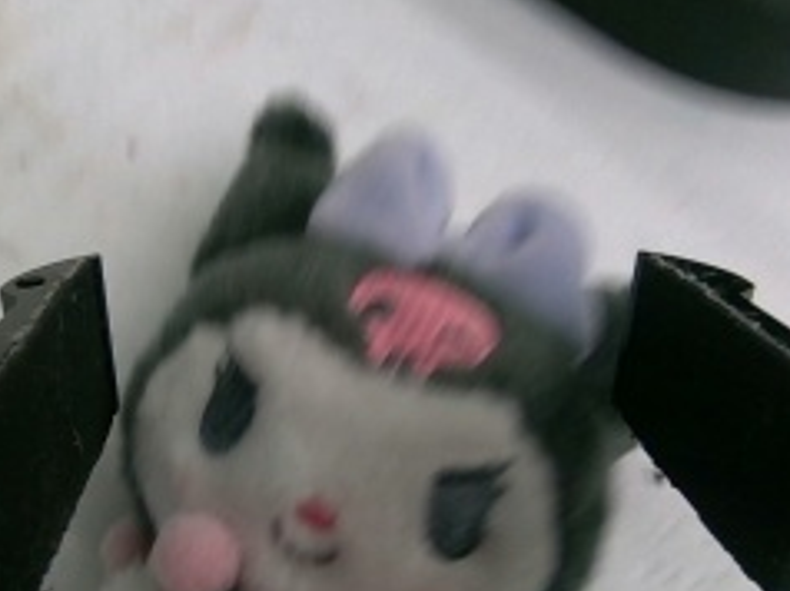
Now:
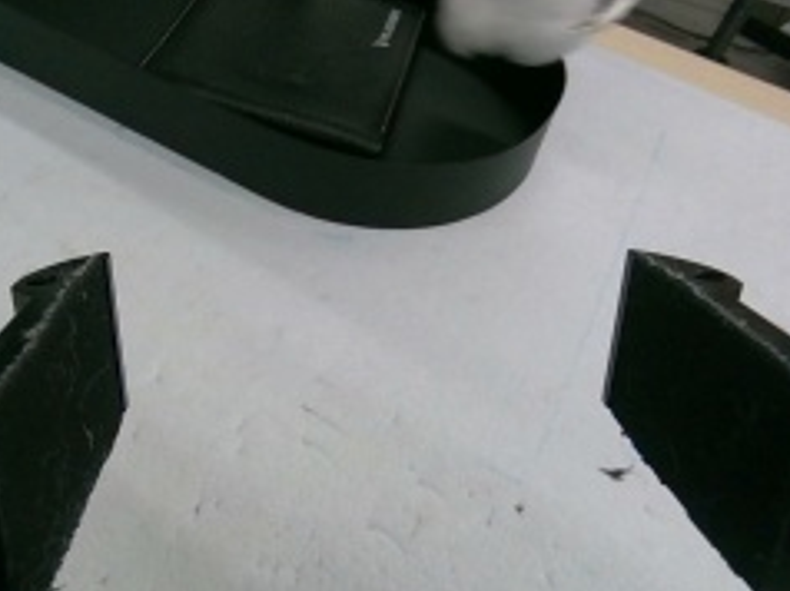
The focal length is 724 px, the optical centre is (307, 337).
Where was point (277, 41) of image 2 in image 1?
out of view
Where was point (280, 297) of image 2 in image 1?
[630, 191]
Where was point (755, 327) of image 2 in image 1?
on the gripper
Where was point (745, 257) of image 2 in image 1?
out of view
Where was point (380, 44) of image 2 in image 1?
out of view
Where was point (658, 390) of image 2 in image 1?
on the gripper
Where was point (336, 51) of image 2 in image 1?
out of view
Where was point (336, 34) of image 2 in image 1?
out of view
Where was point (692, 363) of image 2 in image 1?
on the gripper
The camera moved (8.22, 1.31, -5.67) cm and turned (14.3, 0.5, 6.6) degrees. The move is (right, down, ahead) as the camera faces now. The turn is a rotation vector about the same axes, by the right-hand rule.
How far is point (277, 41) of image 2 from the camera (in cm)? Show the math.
In image 1: out of view, so can't triangulate
Estimated depth ≈ 30.3 cm
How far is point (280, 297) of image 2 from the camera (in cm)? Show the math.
In image 1: (630, 191)
Lens distortion: small
Corrected for the turn = (630, 191) rotated by (-14.3, -0.5, -6.6) degrees = (607, 339)
Shift in x = 607 − 280 = 327 px
Pixels from centre = 607 − 307 = 300 px
Depth = (focal length × move right − pixels from centre × move ahead) / shift = (724 × 8.22 − 300 × (-5.67)) / 327 = (5951.28 − (-1701)) / 327 = 7652.28 / 327 = 23.4 cm
